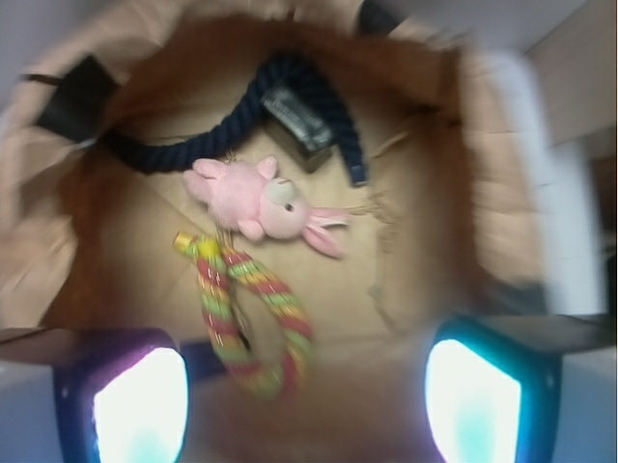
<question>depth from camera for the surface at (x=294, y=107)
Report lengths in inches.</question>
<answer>7.3</answer>
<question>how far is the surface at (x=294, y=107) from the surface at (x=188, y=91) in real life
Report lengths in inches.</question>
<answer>2.7</answer>
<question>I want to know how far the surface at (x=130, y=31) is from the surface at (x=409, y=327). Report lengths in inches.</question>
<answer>9.0</answer>
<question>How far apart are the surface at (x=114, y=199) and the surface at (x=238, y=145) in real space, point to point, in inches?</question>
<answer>3.4</answer>
